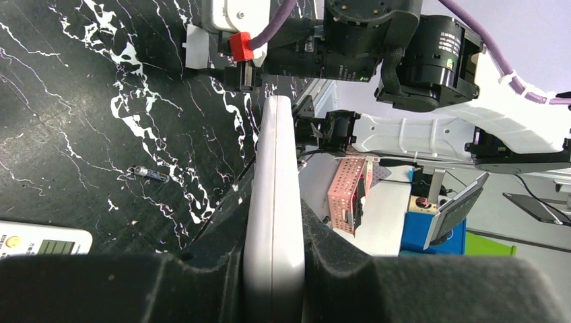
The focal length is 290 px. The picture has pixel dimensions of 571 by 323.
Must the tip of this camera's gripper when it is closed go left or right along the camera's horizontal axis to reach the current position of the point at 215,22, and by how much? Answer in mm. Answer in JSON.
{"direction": "left", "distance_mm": 43}

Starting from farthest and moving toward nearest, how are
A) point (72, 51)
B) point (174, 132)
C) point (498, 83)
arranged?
point (174, 132)
point (498, 83)
point (72, 51)

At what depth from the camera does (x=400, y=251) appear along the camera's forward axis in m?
2.620

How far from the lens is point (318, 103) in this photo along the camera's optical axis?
2.485 ft

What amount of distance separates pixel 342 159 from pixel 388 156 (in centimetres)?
49.6

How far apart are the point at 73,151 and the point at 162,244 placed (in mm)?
157

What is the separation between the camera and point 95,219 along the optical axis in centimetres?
27.7

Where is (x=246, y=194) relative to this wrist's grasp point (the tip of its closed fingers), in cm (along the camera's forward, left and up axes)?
(36.9, 5.7, -3.6)

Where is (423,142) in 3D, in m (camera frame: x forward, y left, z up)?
(0.481, -0.238, 0.035)

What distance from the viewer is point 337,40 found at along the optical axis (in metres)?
0.240

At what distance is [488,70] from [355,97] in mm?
589

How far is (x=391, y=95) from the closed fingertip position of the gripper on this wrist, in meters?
0.183

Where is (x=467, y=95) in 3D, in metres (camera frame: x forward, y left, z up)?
(0.269, -0.175, 0.065)

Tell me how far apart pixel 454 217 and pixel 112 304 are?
1.046 m

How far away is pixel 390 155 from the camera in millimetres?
537

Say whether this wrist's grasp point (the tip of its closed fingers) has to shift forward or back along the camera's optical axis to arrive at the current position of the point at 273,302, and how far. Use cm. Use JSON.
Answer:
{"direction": "back", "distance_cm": 7.5}

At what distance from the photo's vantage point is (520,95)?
1.000ft

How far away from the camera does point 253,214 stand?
9.0 centimetres

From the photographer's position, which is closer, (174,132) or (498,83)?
(498,83)

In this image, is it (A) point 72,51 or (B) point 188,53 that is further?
(B) point 188,53

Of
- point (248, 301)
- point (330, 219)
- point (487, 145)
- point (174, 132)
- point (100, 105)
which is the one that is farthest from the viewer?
point (330, 219)

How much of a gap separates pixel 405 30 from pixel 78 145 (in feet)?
0.943

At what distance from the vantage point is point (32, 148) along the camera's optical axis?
0.737 feet

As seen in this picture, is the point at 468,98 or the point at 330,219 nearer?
the point at 468,98

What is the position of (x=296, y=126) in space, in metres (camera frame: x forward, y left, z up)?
(0.619, -0.035, 0.080)

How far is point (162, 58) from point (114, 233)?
7.59 inches

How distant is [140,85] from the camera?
30.0cm
